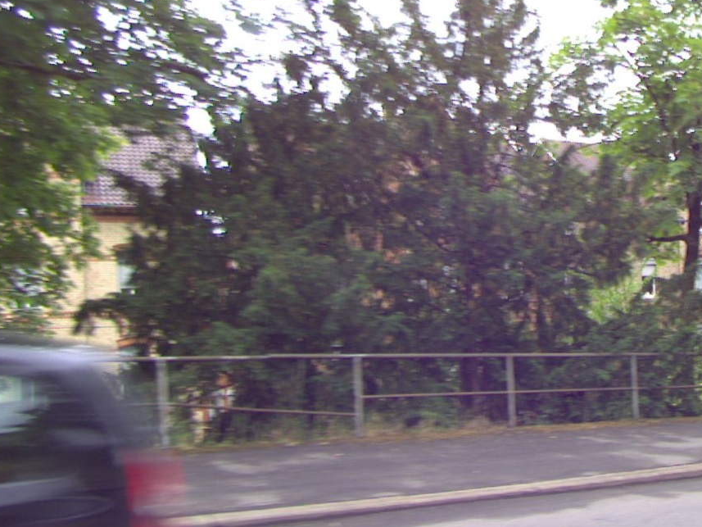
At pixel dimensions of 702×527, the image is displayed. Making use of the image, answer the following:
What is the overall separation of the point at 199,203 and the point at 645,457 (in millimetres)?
6069

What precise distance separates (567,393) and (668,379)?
1439 millimetres

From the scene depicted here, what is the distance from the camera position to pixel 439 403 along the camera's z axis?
10717 millimetres

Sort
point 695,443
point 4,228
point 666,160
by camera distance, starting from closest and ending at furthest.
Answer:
point 695,443, point 666,160, point 4,228

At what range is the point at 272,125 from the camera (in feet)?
38.5

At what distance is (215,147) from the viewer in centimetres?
1147

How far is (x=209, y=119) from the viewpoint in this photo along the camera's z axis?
11.4m

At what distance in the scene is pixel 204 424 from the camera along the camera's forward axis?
3719 millimetres

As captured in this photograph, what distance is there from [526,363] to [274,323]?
152 inches

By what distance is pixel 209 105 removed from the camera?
991cm

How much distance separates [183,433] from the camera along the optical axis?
3.60 m

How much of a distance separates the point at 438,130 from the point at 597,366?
150 inches

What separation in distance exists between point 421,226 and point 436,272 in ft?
2.29

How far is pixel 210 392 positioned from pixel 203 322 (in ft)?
23.4

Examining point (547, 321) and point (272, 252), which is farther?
point (547, 321)

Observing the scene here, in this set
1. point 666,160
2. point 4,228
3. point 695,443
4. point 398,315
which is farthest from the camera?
point 4,228

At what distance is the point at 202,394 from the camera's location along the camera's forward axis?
4.11 m

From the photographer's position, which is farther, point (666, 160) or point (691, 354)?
point (666, 160)

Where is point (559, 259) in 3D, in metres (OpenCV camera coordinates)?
(2.83, -0.06, 10.73)

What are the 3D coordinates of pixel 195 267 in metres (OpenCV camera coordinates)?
(-1.81, 0.06, 10.12)

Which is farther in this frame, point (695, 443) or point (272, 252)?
point (272, 252)

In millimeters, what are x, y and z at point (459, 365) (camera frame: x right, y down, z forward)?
(1616, 1471, 11937)

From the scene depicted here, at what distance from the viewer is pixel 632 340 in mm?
11120
